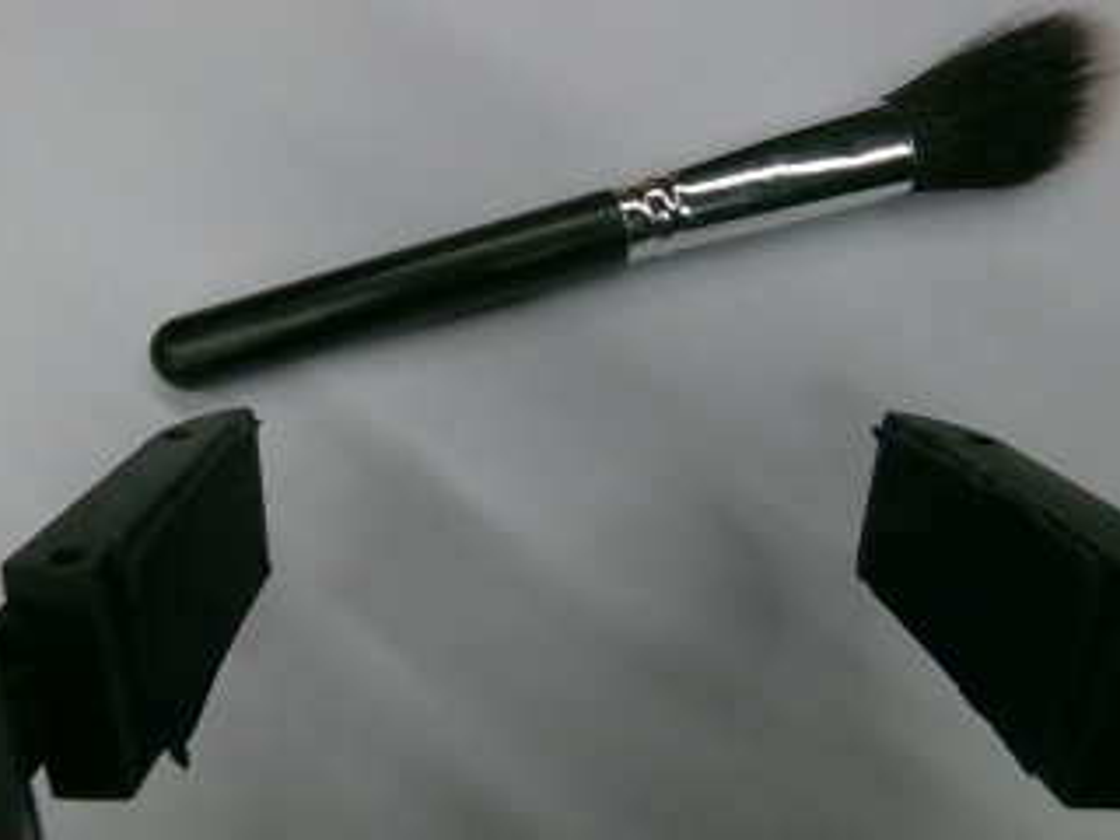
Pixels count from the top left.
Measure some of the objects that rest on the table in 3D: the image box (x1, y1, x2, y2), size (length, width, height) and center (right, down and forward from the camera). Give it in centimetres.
black makeup brush: [150, 10, 1099, 388], [14.5, 2.2, 1.9], [1.0, -2.7, 11.8] cm

